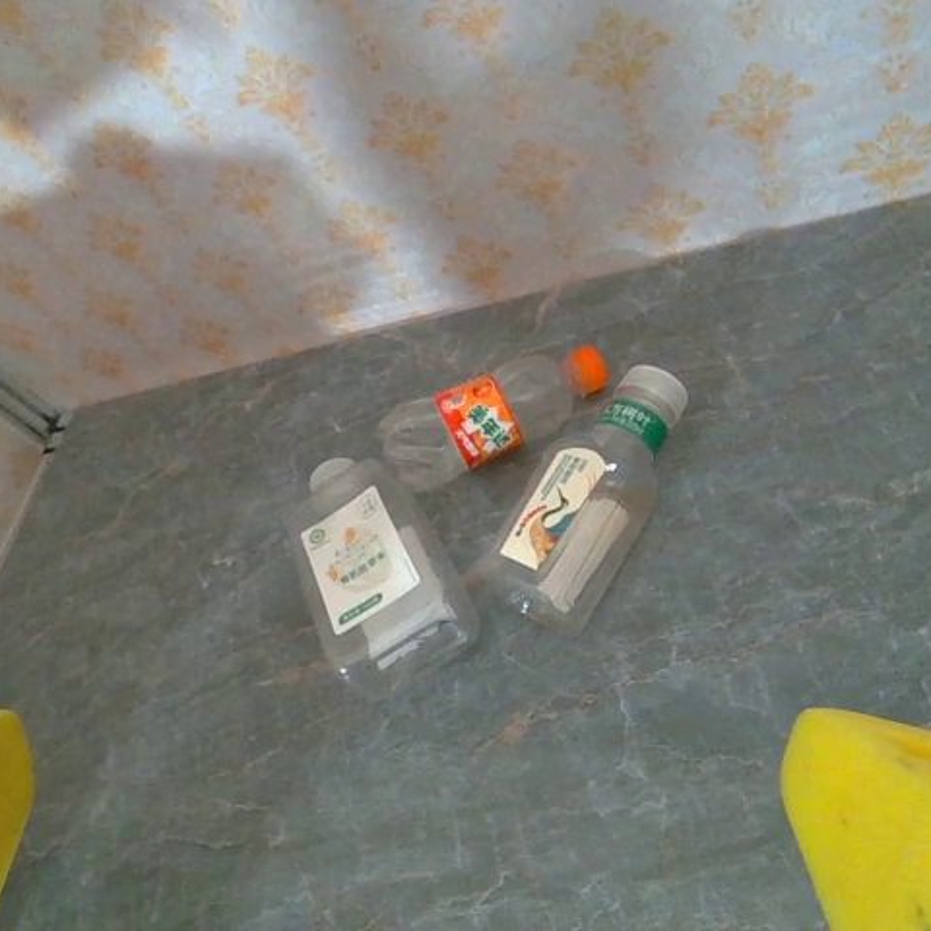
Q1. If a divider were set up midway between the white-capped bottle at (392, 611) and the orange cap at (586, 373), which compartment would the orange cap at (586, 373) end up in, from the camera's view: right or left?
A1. right

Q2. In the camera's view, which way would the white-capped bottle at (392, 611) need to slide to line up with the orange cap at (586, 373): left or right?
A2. right

